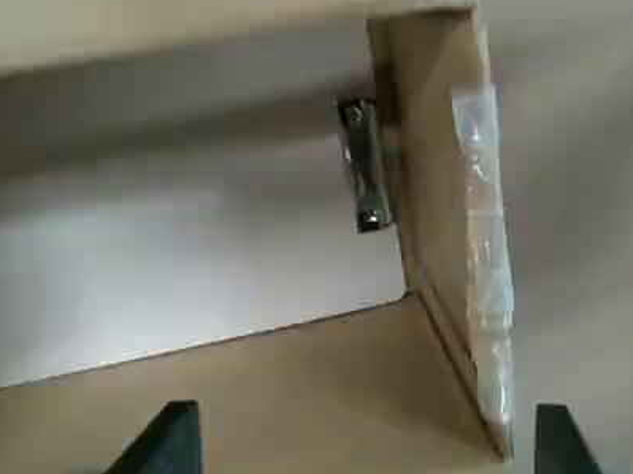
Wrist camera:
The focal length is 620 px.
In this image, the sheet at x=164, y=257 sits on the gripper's left.
